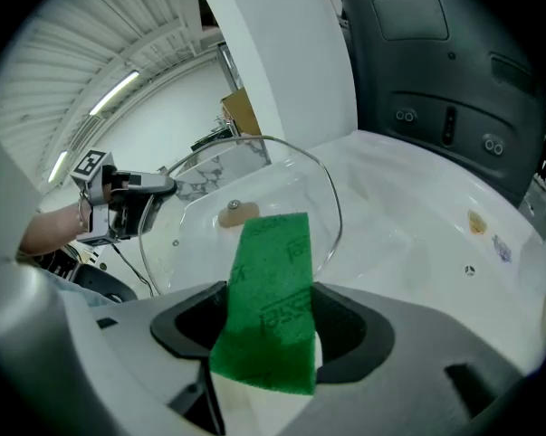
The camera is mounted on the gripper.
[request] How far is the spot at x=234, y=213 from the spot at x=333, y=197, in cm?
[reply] 18.7 cm or so.
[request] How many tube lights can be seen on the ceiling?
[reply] There are two tube lights on the ceiling.
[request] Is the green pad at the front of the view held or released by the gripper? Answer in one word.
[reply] Held
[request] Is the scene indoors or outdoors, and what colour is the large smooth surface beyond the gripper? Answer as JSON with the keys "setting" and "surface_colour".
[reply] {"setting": "indoors", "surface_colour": "white"}
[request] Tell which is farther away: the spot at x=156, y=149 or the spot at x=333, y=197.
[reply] The spot at x=156, y=149 is more distant.
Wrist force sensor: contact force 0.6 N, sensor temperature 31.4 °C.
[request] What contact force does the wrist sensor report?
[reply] The wrist sensor reports a contact force of 0.6 N.
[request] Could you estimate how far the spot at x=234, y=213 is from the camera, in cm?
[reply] It's roughly 21.8 cm from the lens.
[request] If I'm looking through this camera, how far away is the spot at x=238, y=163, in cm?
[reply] I'd estimate 56.7 cm.
